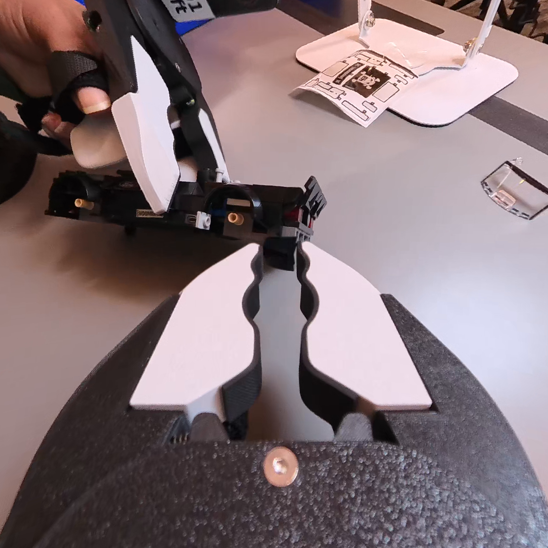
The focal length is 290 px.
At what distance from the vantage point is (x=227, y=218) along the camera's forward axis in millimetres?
145

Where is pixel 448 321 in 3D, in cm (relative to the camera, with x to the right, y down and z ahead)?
(11.0, 2.9, 18.0)

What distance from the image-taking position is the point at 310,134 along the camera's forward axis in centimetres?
28.4

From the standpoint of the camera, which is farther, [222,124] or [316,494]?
[222,124]

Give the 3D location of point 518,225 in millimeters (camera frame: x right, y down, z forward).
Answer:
(185, -37, 212)

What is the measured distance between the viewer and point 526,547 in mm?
43

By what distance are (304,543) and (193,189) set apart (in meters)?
0.144

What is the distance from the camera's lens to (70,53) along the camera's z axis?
0.458 ft

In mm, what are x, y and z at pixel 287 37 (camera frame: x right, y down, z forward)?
(19, -338, 397)

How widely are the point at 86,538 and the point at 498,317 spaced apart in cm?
21.6

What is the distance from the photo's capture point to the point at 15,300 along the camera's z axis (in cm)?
20.9

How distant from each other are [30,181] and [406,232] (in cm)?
33.8

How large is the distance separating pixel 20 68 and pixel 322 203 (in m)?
0.204

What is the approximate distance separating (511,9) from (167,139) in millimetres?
3145

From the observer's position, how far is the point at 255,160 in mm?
269

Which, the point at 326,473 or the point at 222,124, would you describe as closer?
the point at 326,473

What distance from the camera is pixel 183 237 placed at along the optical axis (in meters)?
0.228

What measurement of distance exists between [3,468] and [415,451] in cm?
20.7

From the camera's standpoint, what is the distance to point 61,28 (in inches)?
5.89

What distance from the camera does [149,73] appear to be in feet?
0.501
